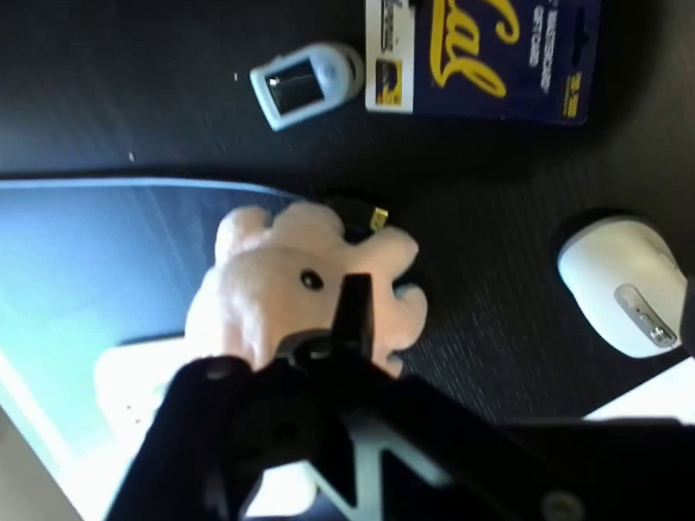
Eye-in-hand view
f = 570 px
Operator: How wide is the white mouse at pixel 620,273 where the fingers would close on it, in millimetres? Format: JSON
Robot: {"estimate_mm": 60}
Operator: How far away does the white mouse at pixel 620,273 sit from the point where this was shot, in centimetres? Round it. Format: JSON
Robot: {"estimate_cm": 33}
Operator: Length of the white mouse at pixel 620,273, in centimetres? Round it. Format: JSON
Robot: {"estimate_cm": 8}
